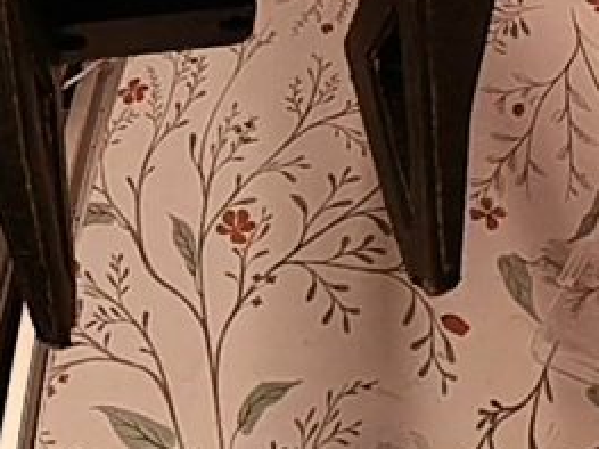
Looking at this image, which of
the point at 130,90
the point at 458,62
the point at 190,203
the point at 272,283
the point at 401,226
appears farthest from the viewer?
the point at 130,90

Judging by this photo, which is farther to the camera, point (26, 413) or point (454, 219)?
point (26, 413)

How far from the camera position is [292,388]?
0.278 metres

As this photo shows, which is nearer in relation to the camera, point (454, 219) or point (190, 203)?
point (454, 219)

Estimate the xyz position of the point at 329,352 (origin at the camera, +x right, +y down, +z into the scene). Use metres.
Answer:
(0.011, 0.047, 0.285)

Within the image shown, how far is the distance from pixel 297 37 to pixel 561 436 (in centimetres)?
22.6

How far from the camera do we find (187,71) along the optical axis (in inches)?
14.38

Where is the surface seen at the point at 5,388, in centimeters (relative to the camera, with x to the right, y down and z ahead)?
(-11.4, 6.3, 28.3)

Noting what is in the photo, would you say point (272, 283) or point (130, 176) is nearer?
point (272, 283)

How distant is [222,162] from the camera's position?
0.335m

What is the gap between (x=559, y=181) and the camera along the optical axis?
0.326m

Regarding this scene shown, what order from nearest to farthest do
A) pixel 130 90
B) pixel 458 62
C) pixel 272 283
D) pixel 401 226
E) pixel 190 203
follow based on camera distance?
1. pixel 458 62
2. pixel 401 226
3. pixel 272 283
4. pixel 190 203
5. pixel 130 90

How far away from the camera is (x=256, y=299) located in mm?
298

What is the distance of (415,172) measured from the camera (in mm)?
144

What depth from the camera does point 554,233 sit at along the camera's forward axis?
0.311 m

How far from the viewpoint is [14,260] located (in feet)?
0.421

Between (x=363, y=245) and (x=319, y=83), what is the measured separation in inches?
3.55

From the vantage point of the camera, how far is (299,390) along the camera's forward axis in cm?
27.7

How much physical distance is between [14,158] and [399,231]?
77 mm

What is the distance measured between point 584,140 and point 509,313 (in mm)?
100

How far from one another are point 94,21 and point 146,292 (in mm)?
151

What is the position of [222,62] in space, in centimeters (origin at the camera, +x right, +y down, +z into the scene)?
(-3.8, -7.8, 36.9)

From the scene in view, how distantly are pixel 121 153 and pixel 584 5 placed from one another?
25.4cm
